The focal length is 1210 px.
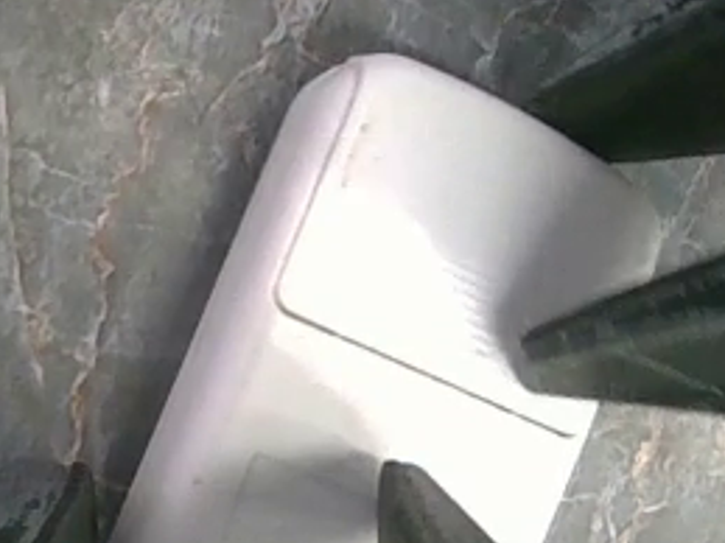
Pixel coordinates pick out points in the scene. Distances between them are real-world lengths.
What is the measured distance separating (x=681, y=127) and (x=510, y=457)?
0.158 feet

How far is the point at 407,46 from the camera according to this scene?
166 mm

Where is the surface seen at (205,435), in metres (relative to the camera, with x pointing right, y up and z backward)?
(-0.019, -0.019, -0.141)

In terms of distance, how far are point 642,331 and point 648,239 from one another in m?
0.032

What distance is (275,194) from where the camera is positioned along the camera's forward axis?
0.479ft

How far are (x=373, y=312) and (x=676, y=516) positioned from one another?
7.4 centimetres

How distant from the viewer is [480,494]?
156 millimetres

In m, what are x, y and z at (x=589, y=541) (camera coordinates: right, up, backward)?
(0.034, -0.041, -0.187)

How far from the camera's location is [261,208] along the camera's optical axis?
0.487ft

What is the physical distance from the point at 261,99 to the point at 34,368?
45 mm

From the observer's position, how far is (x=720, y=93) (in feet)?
0.508

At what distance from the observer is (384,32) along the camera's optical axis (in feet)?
0.539

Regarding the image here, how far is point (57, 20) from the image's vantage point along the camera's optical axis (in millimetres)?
146

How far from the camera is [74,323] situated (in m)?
0.150

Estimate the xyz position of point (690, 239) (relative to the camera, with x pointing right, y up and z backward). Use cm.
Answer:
(4.9, 0.5, -18.9)

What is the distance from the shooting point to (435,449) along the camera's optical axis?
0.499ft

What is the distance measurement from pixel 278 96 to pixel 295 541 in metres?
0.057
